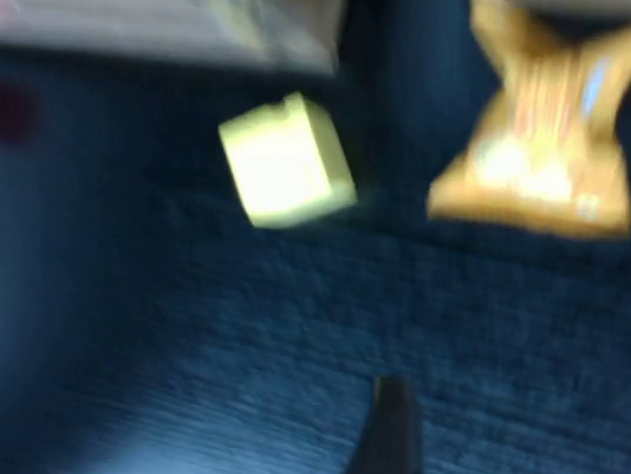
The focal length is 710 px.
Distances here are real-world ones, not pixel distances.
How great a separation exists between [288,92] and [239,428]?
0.149 meters

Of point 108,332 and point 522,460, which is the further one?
point 108,332

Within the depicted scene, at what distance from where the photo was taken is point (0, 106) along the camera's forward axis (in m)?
0.355

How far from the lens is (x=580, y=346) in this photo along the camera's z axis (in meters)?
0.272

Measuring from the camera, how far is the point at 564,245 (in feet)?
0.907

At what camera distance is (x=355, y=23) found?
30.4 cm

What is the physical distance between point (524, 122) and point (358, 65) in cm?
8.2

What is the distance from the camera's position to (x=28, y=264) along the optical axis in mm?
348

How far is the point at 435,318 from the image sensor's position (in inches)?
11.42

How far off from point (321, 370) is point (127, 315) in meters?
0.097

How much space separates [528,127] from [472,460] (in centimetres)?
13.0

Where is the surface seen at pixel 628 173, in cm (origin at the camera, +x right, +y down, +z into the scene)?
(11.7, -2.4, 27.1)

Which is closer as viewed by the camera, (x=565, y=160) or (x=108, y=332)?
(x=565, y=160)

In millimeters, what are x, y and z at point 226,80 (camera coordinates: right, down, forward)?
(-40, -70, 324)

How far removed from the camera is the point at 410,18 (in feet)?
0.980

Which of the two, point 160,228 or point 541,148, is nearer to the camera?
point 541,148

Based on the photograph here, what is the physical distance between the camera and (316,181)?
274 mm

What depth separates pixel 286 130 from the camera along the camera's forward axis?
27.8cm

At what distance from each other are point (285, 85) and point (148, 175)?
7.6 centimetres

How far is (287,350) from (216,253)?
0.177ft

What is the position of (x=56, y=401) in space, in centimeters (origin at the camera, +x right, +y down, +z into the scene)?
(-12.2, 7.8, 34.1)
